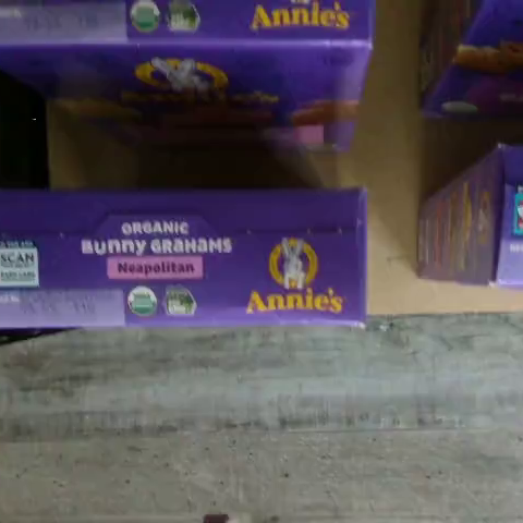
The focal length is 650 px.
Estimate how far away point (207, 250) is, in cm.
21.2
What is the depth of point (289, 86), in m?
0.258
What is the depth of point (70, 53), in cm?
22.5
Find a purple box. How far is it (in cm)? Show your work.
Location: (49, 260)
Endpoints: (160, 192), (160, 325)
Size in the image = 325 - 192 = 133 px
True size ~ 4.3 cm
Distance from the camera = focal length * true size / size in the image = 650 * 4.3 / 133 = 21.0 cm
